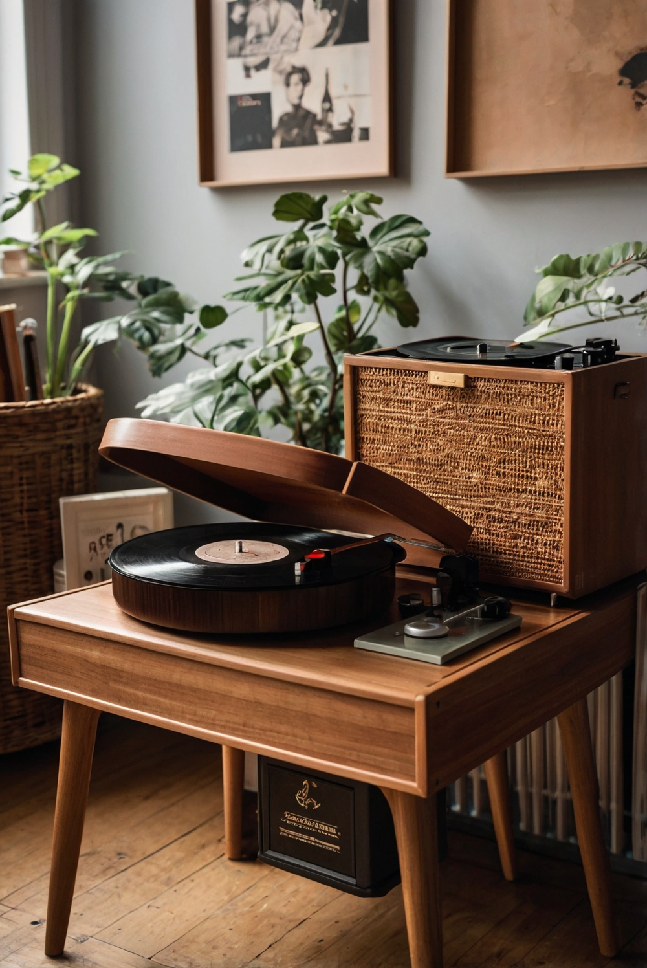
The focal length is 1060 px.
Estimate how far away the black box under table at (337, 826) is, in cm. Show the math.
Edge pixels: (257, 758), (398, 882)
Real span: about 27.9 cm
Span in pixels = sqrt((398 - 257)^2 + (882 - 758)^2) = 188 px
Distance from the camera = focal length * real span / span in pixels = 1060 * 27.9 / 188 = 157.3 cm
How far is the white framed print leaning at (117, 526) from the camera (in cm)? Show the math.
Edge pixels: (60, 524), (173, 524)
Real span: about 24.0 cm
Span in pixels = 173 - 60 = 113 px
Distance from the camera = focal length * real span / span in pixels = 1060 * 24.0 / 113 = 225.1 cm
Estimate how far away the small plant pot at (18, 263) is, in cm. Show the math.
Edge pixels: (1, 262), (32, 262)
Real span: about 7.3 cm
Span in pixels = 32 - 1 = 31 px
Distance from the camera = focal length * real span / span in pixels = 1060 * 7.3 / 31 = 249.6 cm
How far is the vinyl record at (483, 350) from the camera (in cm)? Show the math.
Edge pixels: (397, 346), (559, 355)
Real span: about 23.5 cm
Span in pixels = sqrt((559 - 397)^2 + (355 - 346)^2) = 162 px
Distance from the camera = focal length * real span / span in pixels = 1060 * 23.5 / 162 = 153.8 cm
